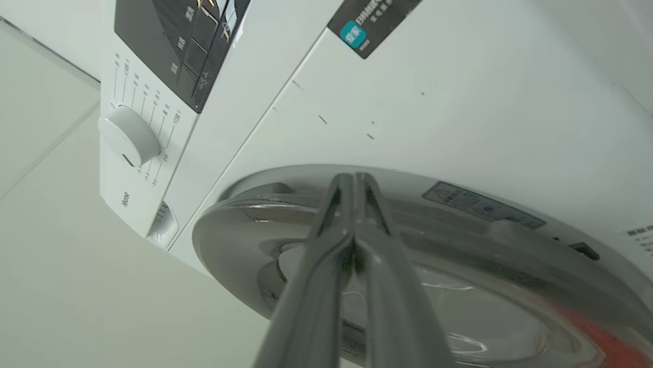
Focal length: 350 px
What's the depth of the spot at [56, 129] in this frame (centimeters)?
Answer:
110.0cm
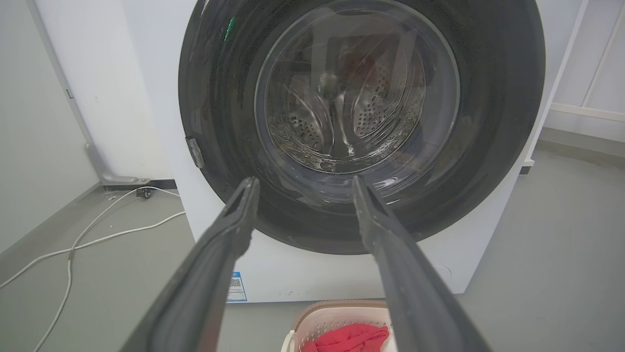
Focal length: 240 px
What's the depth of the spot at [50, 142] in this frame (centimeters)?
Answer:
82.3cm
